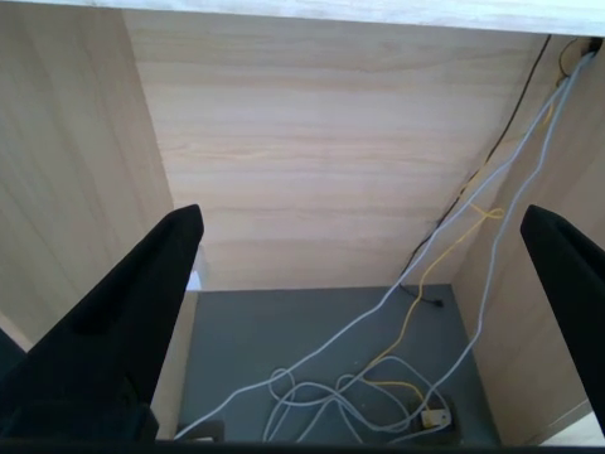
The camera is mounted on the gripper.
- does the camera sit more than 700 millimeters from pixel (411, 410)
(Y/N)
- Y
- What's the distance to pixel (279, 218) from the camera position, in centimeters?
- 93.3 centimeters.
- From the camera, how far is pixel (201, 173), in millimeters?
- Approximately 827 millimeters.
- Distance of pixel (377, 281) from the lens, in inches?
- It's 44.6 inches away.
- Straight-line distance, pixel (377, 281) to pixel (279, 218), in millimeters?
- Roughly 362 millimeters.
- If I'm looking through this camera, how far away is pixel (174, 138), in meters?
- It's 0.766 meters away.
